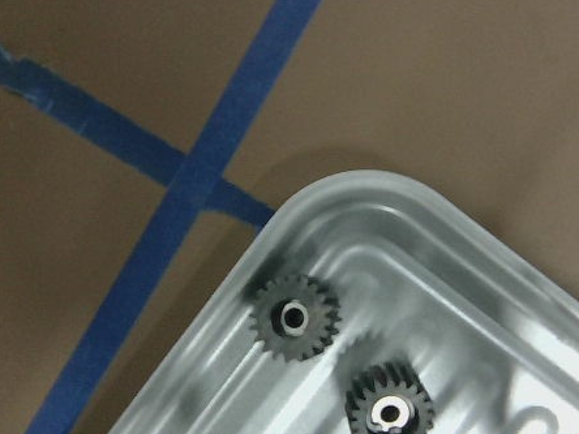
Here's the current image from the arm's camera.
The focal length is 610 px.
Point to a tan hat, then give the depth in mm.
no tan hat in this image

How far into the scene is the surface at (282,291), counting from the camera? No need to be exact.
148 millimeters

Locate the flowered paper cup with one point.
not in frame

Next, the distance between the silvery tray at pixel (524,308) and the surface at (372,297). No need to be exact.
40 millimeters

